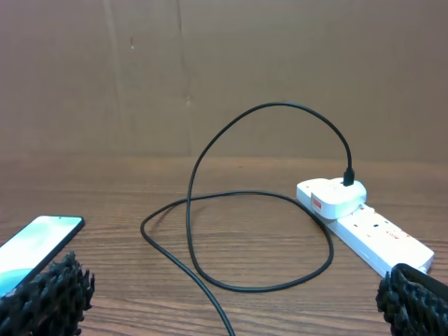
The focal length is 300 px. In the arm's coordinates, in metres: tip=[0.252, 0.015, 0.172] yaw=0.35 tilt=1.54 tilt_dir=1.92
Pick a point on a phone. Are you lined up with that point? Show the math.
Phone: pixel (9, 267)
Spot straight below the gripper: below the picture
Gap right in the picture ≈ -0.276 m
Gap up in the picture ≈ 0.191 m
Picture right, in the arm's axes = (cos(yaw), sin(yaw)) = (cos(0.35), sin(0.35)) = (0.939, 0.343)
Picture up, in the arm's axes = (-sin(yaw), cos(yaw)) = (-0.343, 0.939)
Move = gap right × picture right + gap up × picture up = -0.276 × (0.939, 0.343) + 0.191 × (-0.343, 0.939) = (-0.325, 0.085) m
Target = tip + move = (0.252, 0.015) + (-0.325, 0.085) = (-0.073, 0.100) m
Distance to move = √((-0.325)² + 0.085²) = 0.336 m
Lined up (within 0.02 m)? 0.336 ≥ 0.02, so no
